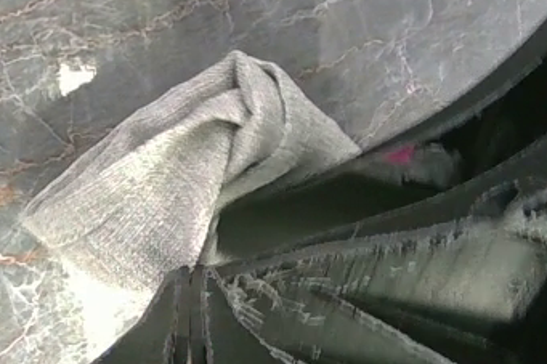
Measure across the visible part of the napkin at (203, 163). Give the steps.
Actual size ≈ 7.7 cm
Endpoints: (65, 266), (301, 92)
Size in the image = √((301 − 65)² + (266 − 92)²) = 293 px
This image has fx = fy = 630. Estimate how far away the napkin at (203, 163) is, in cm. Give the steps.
Distance = focal length × actual size ÷ size in the image = 630 × 7.7 ÷ 293 = 16.6 cm
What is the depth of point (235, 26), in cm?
18.3
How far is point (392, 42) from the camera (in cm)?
20.8
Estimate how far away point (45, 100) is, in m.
0.167
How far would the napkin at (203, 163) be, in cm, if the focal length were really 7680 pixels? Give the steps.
Distance = focal length × actual size ÷ size in the image = 7680 × 7.7 ÷ 293 = 201.8 cm
